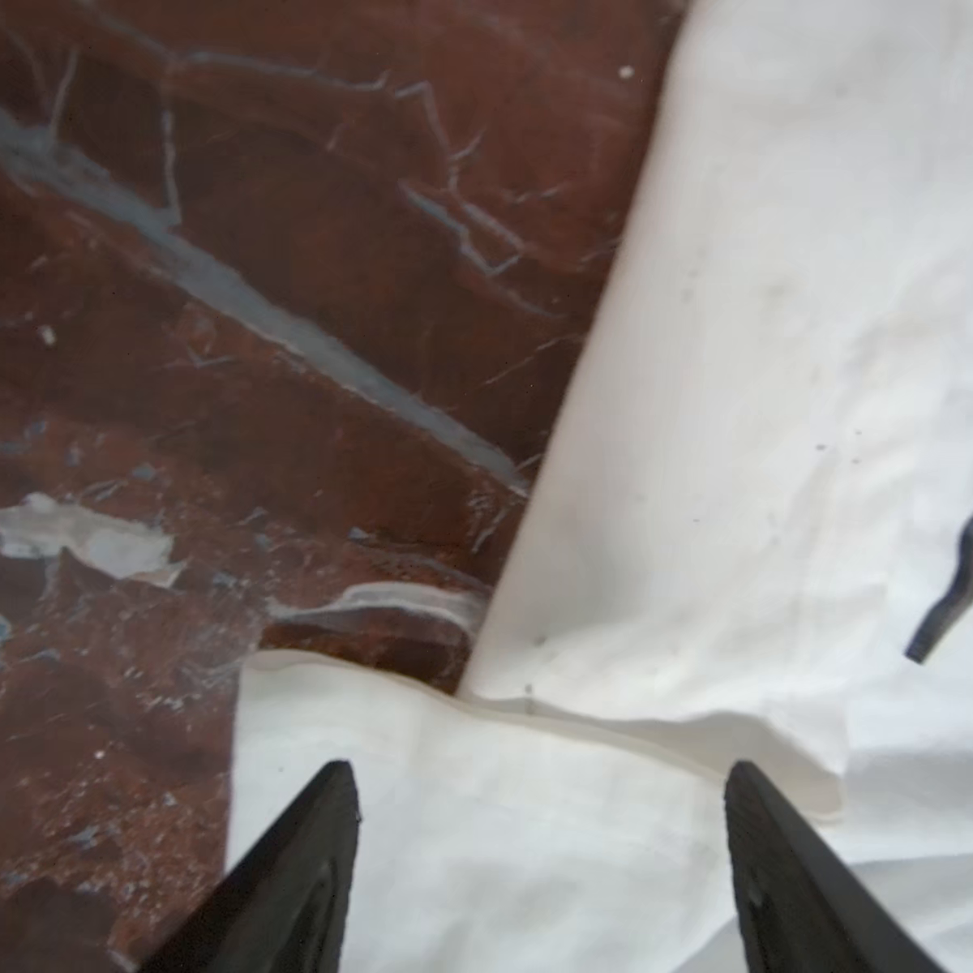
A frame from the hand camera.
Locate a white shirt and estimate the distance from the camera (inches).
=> x=784, y=379, 5 inches
